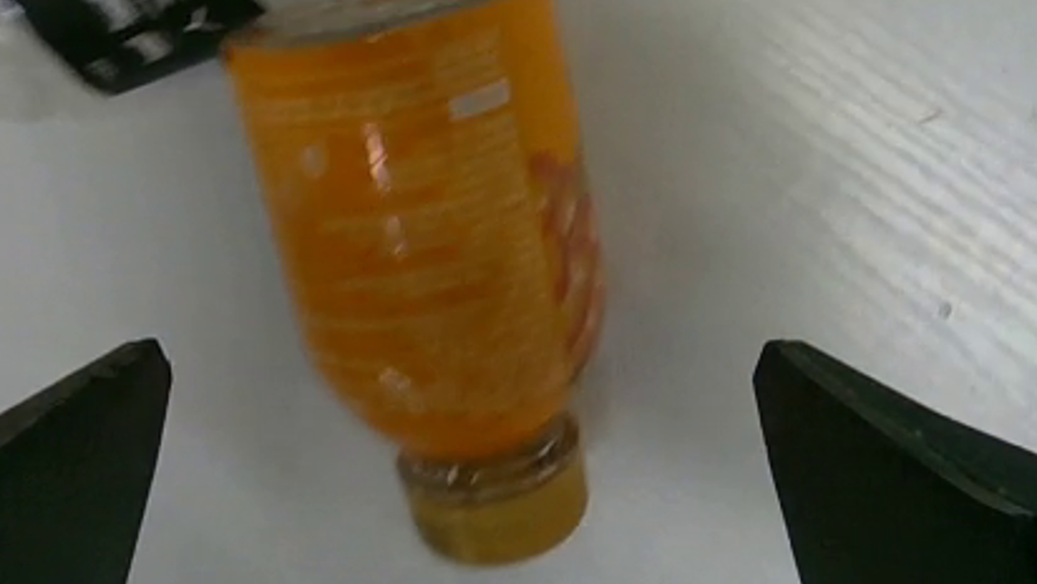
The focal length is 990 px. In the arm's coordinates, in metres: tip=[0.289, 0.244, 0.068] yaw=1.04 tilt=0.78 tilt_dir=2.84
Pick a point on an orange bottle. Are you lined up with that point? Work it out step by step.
Orange bottle: pixel (421, 242)
Where the gripper would land if lowered vertically: (491, 330)
Error right in the image ≈ -0.010 m
Error up in the image ≈ 0.016 m
Image right, in the arm's axes = (cos(yaw), sin(yaw)) = (cos(1.04), sin(1.04)) = (0.506, 0.862)
Image up, in the arm's axes = (-sin(yaw), cos(yaw)) = (-0.862, 0.506)
Move = error right × image right + error up × image up = -0.010 × (0.506, 0.862) + 0.016 × (-0.862, 0.506) = (-0.019, -0.001) m
Goal = tip + move = (0.289, 0.244) + (-0.019, -0.001) = (0.270, 0.243) m
Length of the move = √((-0.019)² + (-0.001)²) = 0.019 m
Lined up (within 0.02 m)? 0.019 < 0.02, so yes
